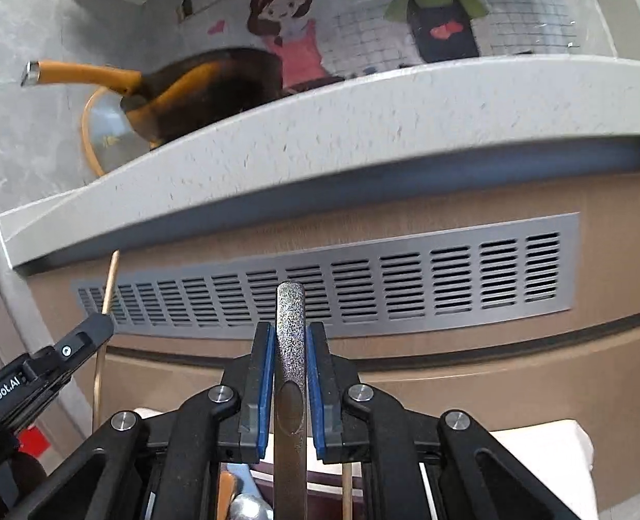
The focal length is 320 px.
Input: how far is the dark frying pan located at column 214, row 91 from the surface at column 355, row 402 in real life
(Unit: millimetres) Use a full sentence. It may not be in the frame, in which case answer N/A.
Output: The 3D distance between the surface at column 355, row 402 and the dark frying pan located at column 214, row 91 comes to 468 millimetres.
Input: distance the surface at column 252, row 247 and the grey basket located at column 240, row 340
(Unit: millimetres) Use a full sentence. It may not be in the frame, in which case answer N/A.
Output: N/A
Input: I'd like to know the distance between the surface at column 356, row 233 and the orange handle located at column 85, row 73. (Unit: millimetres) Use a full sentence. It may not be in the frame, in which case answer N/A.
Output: From the surface at column 356, row 233 to the orange handle located at column 85, row 73 it is 396 millimetres.
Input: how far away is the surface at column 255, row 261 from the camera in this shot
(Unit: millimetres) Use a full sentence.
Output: Measured from the camera, the surface at column 255, row 261 is 259 millimetres away.
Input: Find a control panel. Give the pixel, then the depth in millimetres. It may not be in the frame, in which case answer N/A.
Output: N/A
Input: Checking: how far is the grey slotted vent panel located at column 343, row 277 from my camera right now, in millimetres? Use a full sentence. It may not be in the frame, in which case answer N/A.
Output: The range from the camera to the grey slotted vent panel located at column 343, row 277 is 244 millimetres.
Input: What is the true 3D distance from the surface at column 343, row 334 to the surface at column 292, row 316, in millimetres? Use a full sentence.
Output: Measured in 3D, the distance from the surface at column 343, row 334 to the surface at column 292, row 316 is 143 millimetres.
